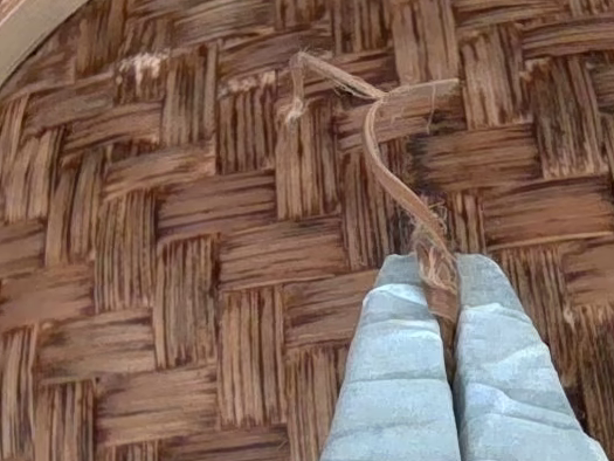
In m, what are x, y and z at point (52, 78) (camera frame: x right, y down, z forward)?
(-0.065, -0.039, 0.207)

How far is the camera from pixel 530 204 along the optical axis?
0.157 metres

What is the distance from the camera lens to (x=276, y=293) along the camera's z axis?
16.4cm

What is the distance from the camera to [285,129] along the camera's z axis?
0.590 feet

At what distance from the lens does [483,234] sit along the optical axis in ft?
0.513

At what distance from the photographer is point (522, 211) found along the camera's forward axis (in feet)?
0.512

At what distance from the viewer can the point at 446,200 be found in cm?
16.3

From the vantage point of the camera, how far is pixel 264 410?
0.155 m

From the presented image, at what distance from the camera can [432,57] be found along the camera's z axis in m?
0.182

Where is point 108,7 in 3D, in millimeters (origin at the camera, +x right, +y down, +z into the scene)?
(-52, -59, 215)

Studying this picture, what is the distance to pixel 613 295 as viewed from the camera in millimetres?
143

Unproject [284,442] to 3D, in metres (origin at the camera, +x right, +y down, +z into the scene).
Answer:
(-0.004, 0.043, 0.151)
